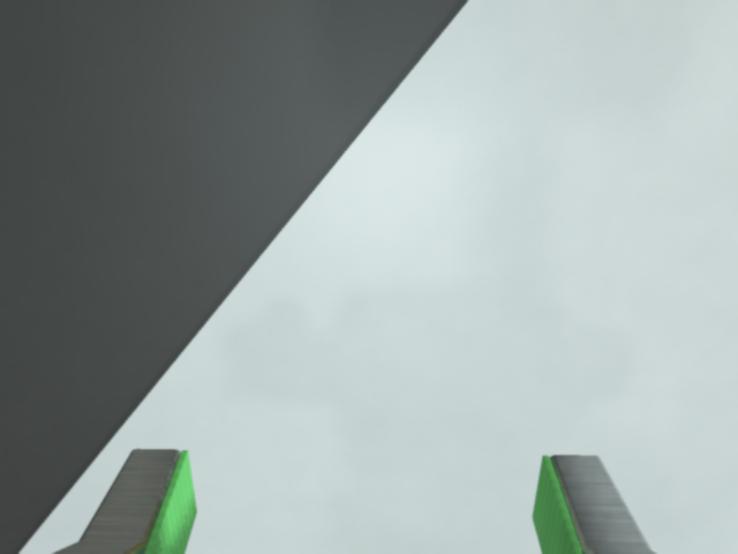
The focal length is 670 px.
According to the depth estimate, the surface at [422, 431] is 30.0 centimetres from the camera.
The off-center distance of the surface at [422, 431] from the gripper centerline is 2.5 centimetres to the right.
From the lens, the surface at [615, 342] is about 27.8 centimetres away.
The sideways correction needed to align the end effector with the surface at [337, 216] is 1.1 centimetres to the left.
